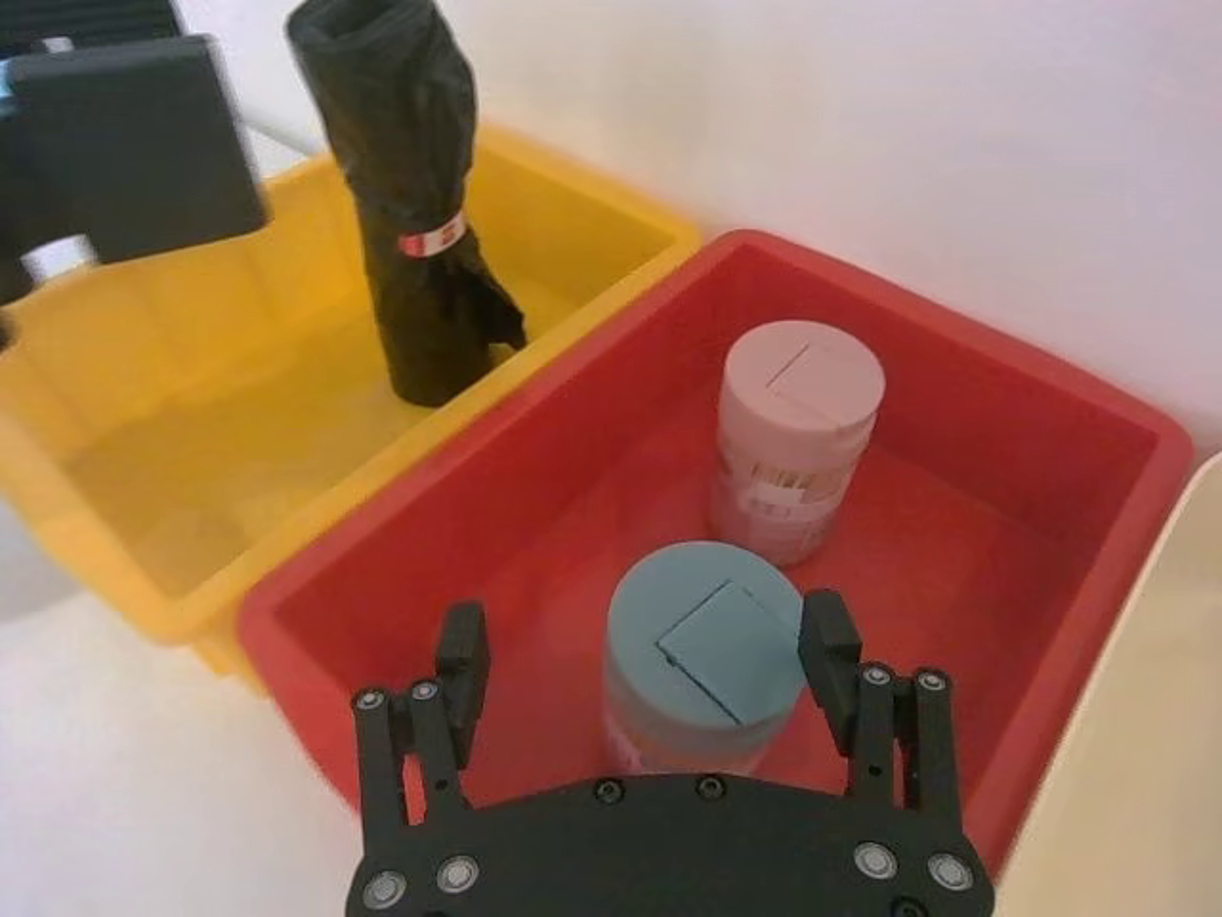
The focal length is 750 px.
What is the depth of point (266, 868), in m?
0.221
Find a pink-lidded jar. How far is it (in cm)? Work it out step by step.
Position in the image: (795, 438)
Opposite edges: (718, 416), (857, 462)
Size in pixels = √((857 - 718)² + (462 - 416)²) = 146 px
Physical size ≈ 4.6 cm
Distance = focal length · physical size / size in pixels = 750 · 4.6 / 146 = 23.6 cm
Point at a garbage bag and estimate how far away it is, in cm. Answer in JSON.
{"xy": [411, 211], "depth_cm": 25.2}
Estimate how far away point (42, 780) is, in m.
0.237
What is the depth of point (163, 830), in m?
0.228
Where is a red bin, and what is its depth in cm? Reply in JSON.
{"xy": [478, 518], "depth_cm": 24.8}
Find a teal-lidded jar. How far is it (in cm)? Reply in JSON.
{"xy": [699, 650], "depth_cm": 17.2}
